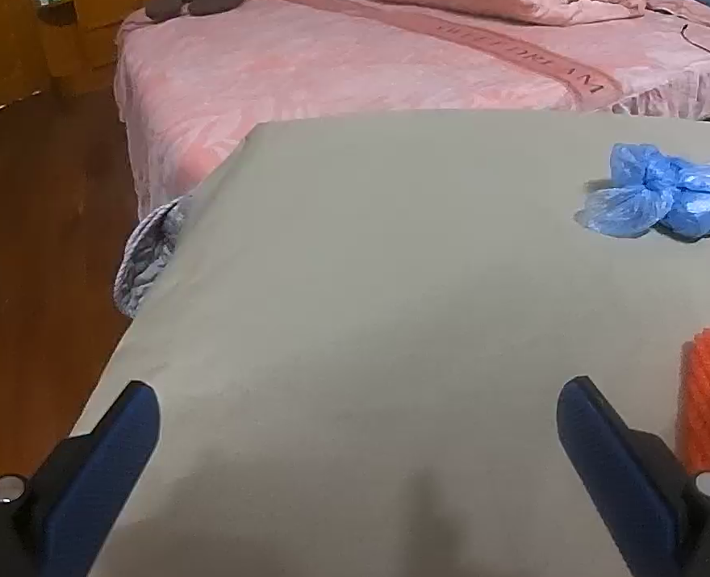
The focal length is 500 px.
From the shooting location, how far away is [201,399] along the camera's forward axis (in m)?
0.220

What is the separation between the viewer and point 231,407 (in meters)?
0.215

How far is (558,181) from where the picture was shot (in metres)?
0.342

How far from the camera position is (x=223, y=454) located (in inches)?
7.75

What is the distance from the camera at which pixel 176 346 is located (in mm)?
246

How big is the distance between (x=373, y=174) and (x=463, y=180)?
0.067 meters

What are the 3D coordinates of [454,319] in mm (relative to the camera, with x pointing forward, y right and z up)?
(247, 50, -16)

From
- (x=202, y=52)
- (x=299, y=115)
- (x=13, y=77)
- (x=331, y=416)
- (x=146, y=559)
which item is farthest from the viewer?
(x=13, y=77)

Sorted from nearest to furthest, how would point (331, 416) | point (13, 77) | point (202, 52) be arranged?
1. point (331, 416)
2. point (202, 52)
3. point (13, 77)

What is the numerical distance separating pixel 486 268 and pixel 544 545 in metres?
0.161

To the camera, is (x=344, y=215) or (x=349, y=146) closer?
(x=344, y=215)

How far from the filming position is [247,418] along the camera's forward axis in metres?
0.211

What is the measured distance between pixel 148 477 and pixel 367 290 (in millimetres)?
149

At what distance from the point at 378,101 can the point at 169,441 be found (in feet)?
1.845

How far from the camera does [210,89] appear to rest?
0.724 m

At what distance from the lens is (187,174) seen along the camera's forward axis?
56.2 cm

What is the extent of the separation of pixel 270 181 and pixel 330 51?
60.9 centimetres

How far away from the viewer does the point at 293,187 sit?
36.0cm

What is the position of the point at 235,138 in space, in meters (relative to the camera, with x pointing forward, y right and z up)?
(0.571, -0.147, 0.181)

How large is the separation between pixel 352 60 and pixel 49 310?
0.951 m

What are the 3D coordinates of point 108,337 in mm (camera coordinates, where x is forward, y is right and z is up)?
(1026, -559, -122)

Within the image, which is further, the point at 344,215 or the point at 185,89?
the point at 185,89

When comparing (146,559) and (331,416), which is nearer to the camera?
(146,559)
